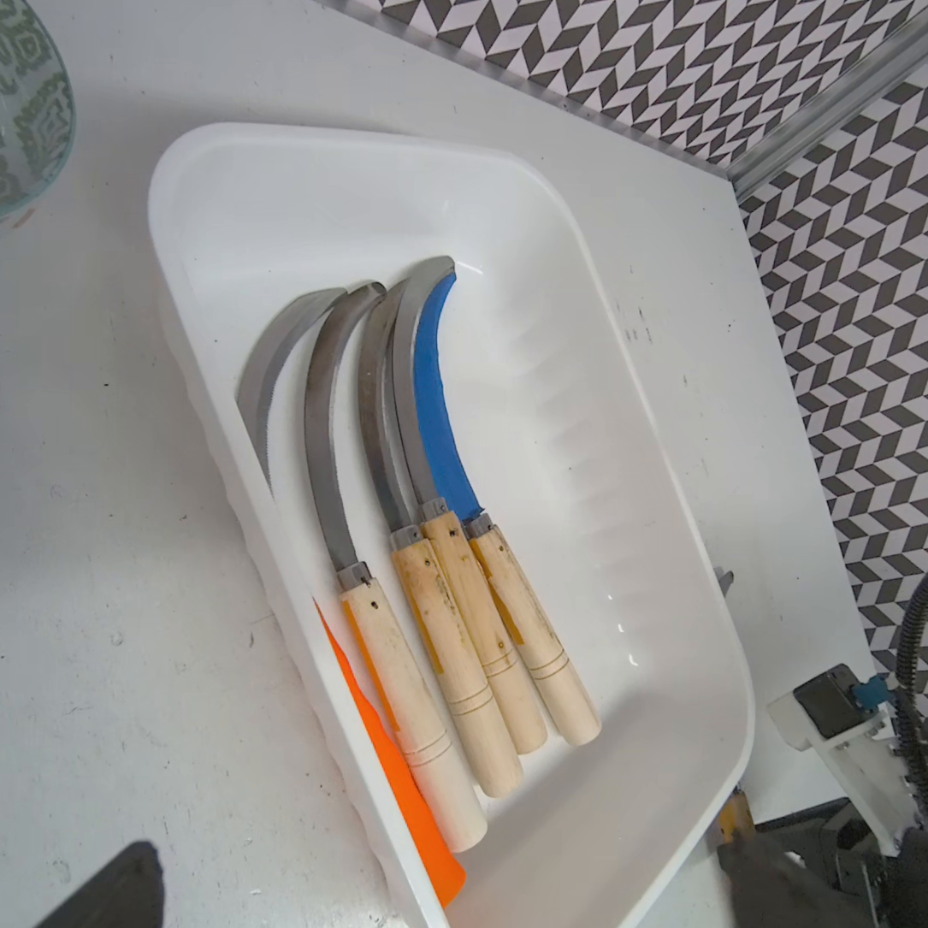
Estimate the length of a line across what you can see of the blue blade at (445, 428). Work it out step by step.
Actual size ≈ 13.0 cm
Opposite edges: (430, 293), (455, 512)
Apparent size = √((455 − 430)² + (512 − 293)²) = 220 px
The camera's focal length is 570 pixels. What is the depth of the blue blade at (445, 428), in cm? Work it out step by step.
Depth = focal length × actual size ÷ apparent size = 570 × 13.0 ÷ 220 = 33.7 cm
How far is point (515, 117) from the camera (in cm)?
48.4
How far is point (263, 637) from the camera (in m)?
0.266
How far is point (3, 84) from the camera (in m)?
0.219
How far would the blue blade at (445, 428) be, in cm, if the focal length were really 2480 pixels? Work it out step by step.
Depth = focal length × actual size ÷ apparent size = 2480 × 13.0 ÷ 220 = 146.5 cm
